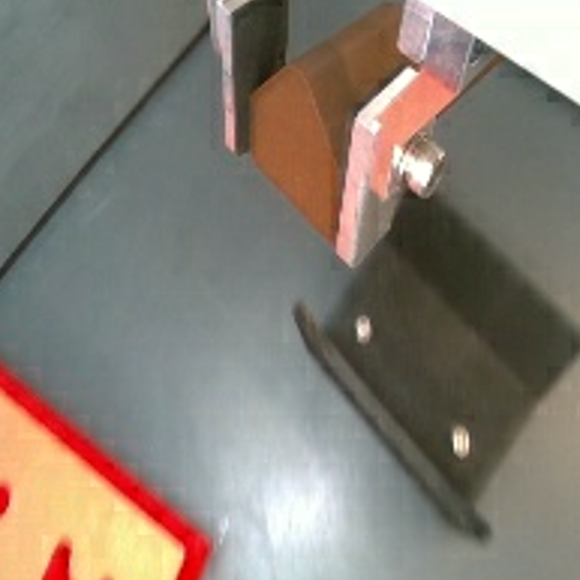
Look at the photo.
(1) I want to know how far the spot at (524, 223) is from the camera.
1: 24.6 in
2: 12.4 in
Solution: 2
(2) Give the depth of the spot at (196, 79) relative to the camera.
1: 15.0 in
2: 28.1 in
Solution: 1
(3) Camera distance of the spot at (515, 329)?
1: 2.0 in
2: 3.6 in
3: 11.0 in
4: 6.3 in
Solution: 3
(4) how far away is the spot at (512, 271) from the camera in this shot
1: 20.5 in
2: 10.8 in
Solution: 2
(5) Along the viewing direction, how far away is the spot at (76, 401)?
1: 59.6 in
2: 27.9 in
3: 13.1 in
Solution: 3
